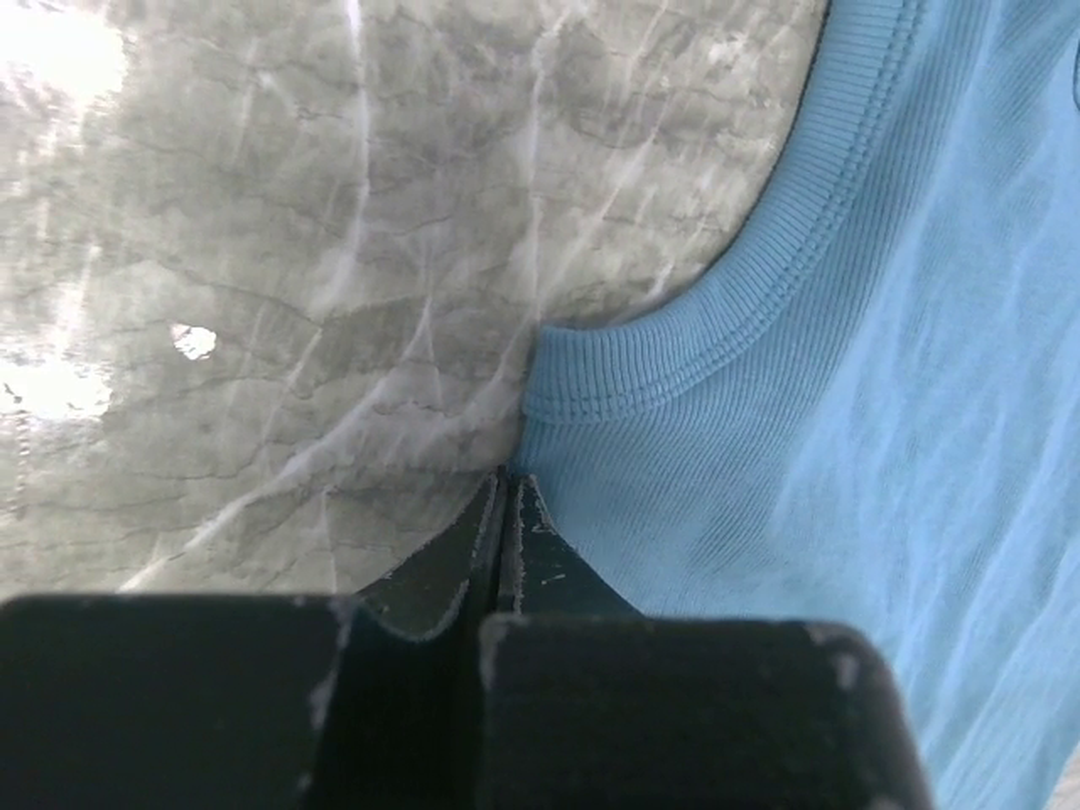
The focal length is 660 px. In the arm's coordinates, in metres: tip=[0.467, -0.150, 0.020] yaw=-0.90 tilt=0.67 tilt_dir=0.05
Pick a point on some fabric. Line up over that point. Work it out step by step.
Fabric: at (834, 437)
Spot straight below the gripper: (504, 480)
Error right in the image: about 0.093 m
Error up in the image: about -0.001 m
Image right, in the arm's axes = (cos(yaw), sin(yaw)) = (cos(-0.90), sin(-0.90)) = (0.622, -0.783)
Image up, in the arm's axes = (-sin(yaw), cos(yaw)) = (0.783, 0.622)
Move = error right * image right + error up * image up = 0.093 * (0.622, -0.783) + (-0.001) * (0.783, 0.622) = (0.057, -0.073) m
Target = tip + move = (0.467, -0.150) + (0.057, -0.073) = (0.524, -0.223) m
Length of the move = sqrt(0.057^2 + (-0.073)^2) = 0.093 m
Lined up before the move (within 0.02 m)? 0.093 >= 0.02, so no
